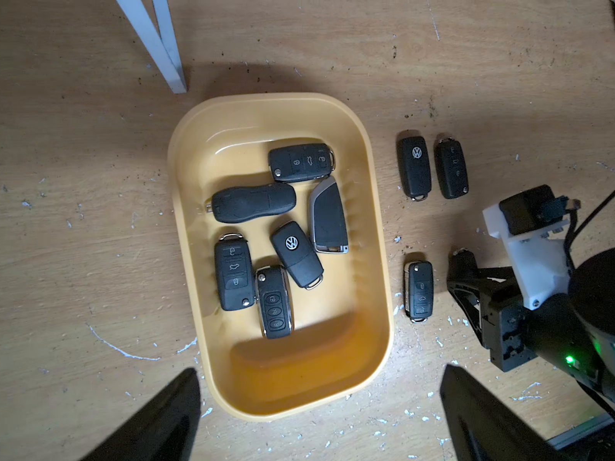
Tell me how far into the scene pixel column 214, row 329 sits, measured from the camera. Answer: about 23 centimeters
What distance is pixel column 122, row 281 from the camera at? Answer: about 25 centimeters
Of the two, pixel column 189, row 260 and pixel column 489, row 27, which one is farther back? Answer: pixel column 489, row 27
Camera distance of pixel column 280, row 141? Answer: about 27 centimeters
